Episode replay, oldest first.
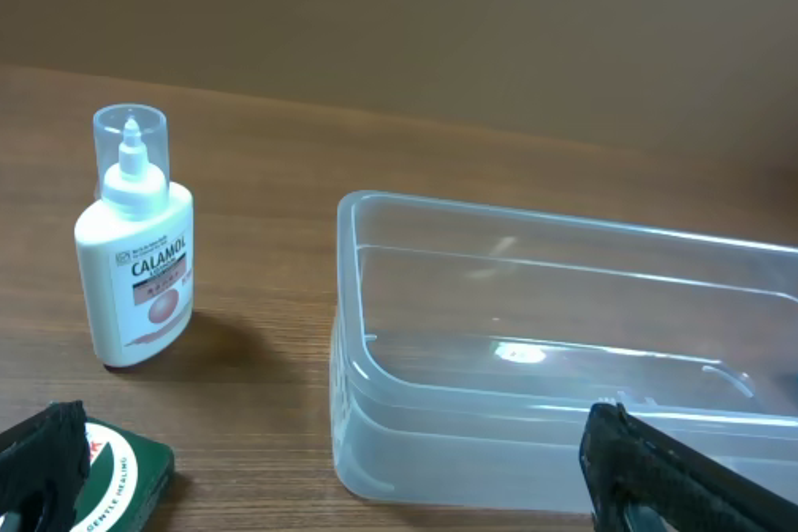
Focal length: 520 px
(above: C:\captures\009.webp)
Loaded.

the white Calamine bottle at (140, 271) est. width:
5.5 cm
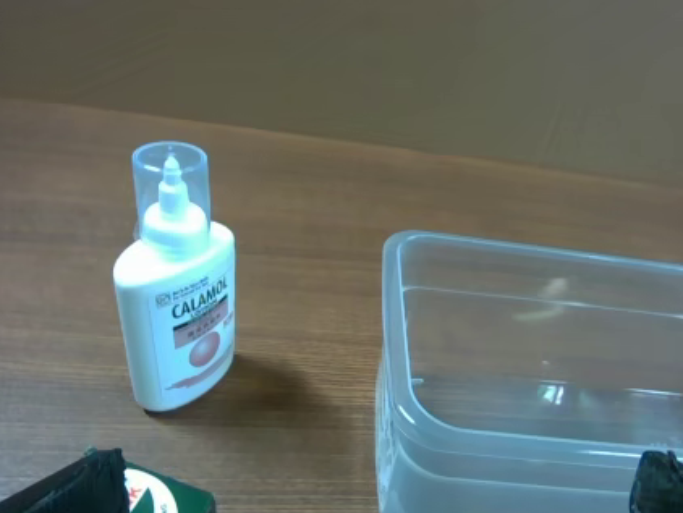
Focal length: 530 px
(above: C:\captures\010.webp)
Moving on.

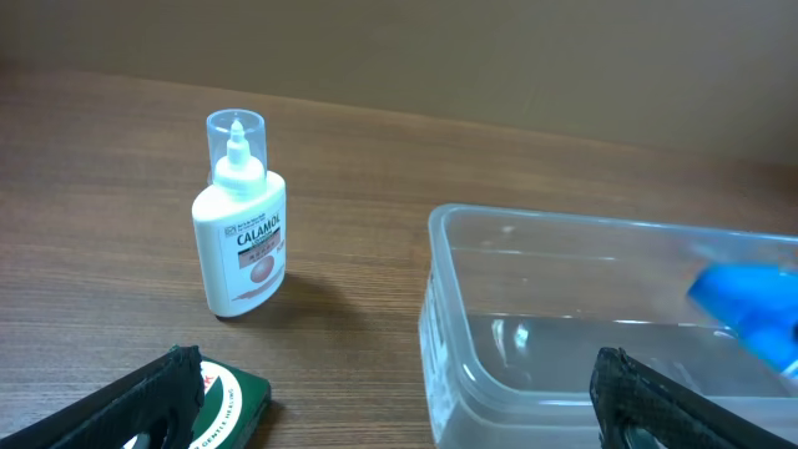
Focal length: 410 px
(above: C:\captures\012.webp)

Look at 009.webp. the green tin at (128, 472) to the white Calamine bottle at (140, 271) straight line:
8.8 cm
